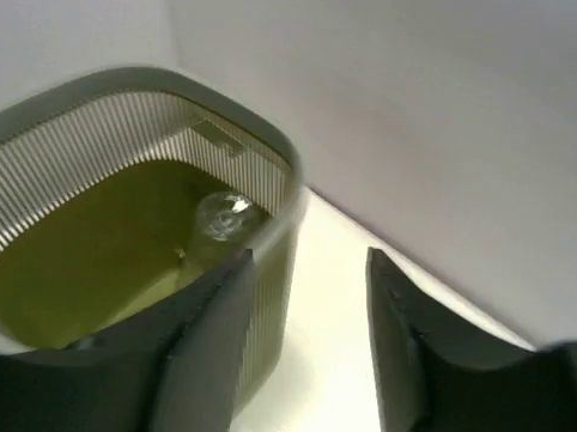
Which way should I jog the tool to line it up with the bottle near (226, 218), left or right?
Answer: Left.
